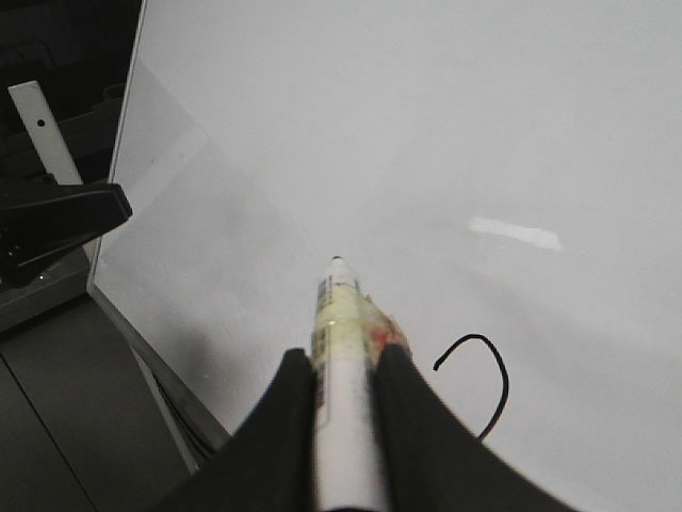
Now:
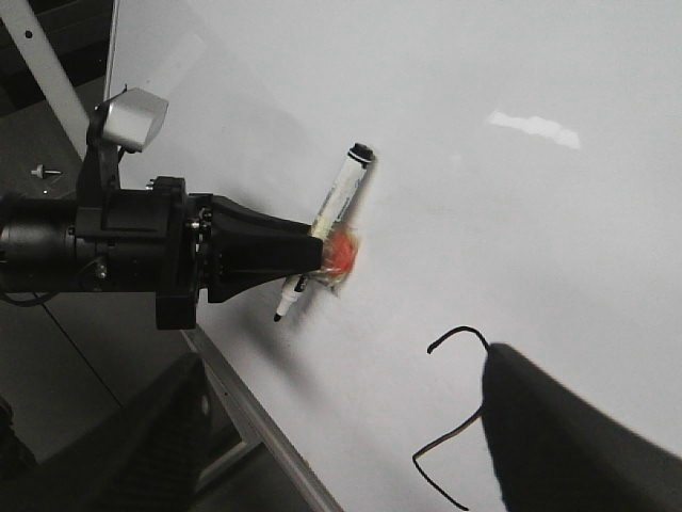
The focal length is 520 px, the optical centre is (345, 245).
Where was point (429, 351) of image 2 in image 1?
[436, 368]
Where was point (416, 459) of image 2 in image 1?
hidden
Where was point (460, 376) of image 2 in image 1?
[469, 387]
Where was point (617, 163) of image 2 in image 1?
[603, 153]
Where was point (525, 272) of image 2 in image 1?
[527, 269]
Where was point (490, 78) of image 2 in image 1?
[479, 101]
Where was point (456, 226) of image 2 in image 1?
[456, 238]
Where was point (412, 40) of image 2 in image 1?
[405, 81]
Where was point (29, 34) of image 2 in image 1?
[41, 123]
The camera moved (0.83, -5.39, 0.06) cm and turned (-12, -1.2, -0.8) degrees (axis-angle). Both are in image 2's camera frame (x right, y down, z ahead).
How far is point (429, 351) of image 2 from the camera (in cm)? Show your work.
Same point in image 1: (436, 368)
Lens distortion: small
Corrected for the turn = (436, 368) rotated by (12, 1.2, 0.8) degrees = (444, 258)
Parallax in y = 258 - 351 = -93 px
Pixels from centre = 258 - 245 = 13 px
Depth = (focal length * move down - pixels from centre * move ahead) / parallax = (520 * (-5.39) - 13 * 0.06) / (-93) = (-2802.8 - 0.78) / (-93) = -2803.58 / (-93) = 30.1 cm
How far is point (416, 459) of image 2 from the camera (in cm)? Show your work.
Same point in image 1: hidden, so can't triangulate
Depth by eye ~ 30.8 cm
